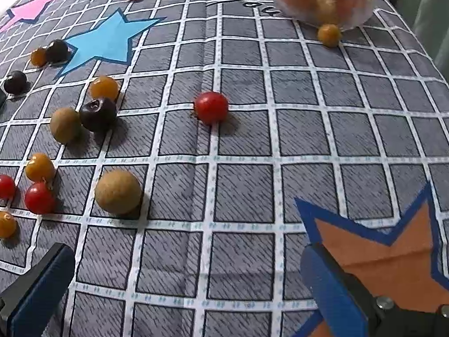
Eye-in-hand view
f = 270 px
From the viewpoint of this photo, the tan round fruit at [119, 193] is 145 mm away.
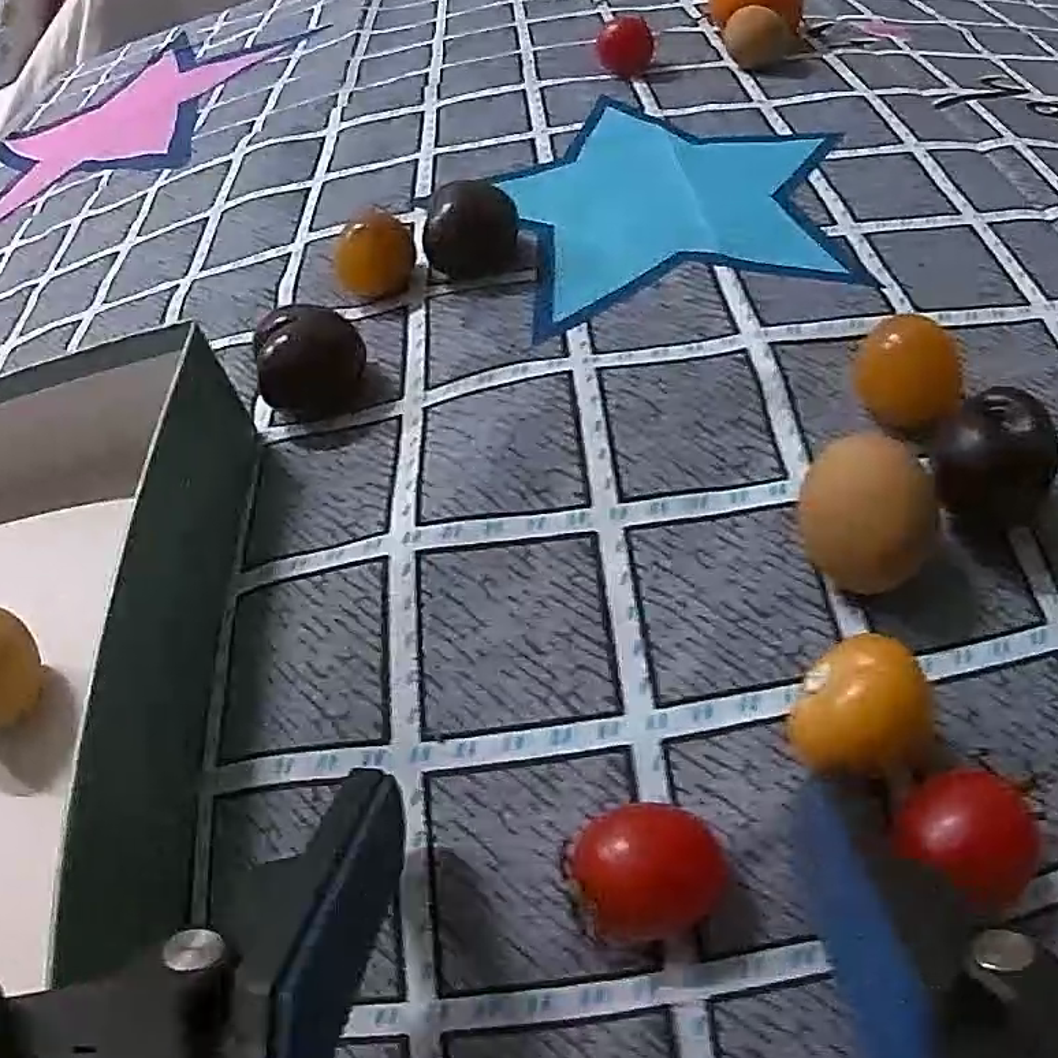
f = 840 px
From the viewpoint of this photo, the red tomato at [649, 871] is 107 mm away.
